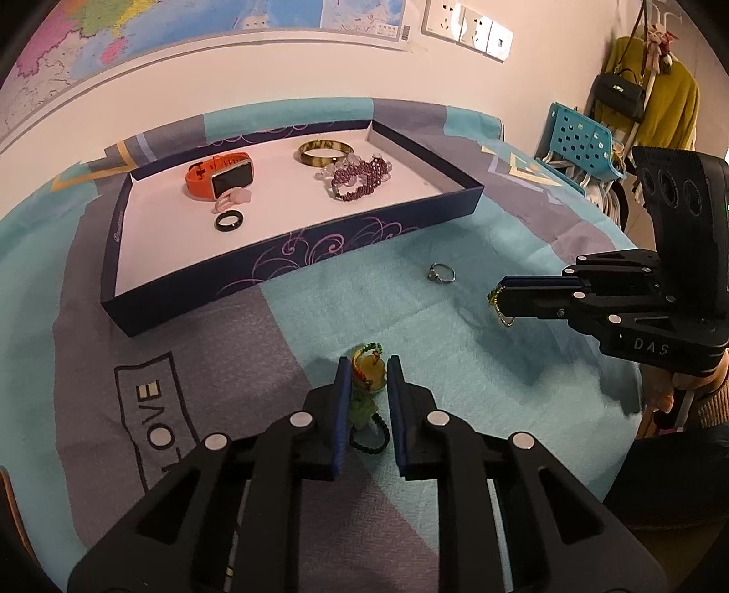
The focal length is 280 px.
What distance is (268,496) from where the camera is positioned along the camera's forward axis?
0.049m

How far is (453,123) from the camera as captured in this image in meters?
0.466

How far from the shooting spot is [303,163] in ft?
0.863

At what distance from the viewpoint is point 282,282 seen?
0.537ft

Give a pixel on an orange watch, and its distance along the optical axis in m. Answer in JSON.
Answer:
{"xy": [220, 176], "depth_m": 0.193}

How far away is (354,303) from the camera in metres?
0.162

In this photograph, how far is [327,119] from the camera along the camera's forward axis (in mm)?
348

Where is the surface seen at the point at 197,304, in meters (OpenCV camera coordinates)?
(-0.097, 0.006, 0.139)

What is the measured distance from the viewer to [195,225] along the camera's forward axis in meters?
0.184

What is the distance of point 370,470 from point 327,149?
0.315 m

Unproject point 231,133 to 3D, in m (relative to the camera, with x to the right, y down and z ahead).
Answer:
(-0.176, -0.208, 0.289)

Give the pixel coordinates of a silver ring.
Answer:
(442, 273)

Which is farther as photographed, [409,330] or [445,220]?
[445,220]

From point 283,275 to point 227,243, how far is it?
5.2 cm

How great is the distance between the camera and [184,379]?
11.4 centimetres

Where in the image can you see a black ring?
(229, 220)

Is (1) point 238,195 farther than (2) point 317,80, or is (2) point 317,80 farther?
(2) point 317,80

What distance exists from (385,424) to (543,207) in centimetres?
33.3

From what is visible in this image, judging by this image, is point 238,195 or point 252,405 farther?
point 238,195

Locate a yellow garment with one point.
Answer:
(661, 105)

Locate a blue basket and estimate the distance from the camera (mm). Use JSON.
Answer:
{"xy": [577, 137], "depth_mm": 574}

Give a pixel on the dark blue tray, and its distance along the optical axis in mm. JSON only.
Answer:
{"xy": [292, 256], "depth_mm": 160}

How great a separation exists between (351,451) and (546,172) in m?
0.546
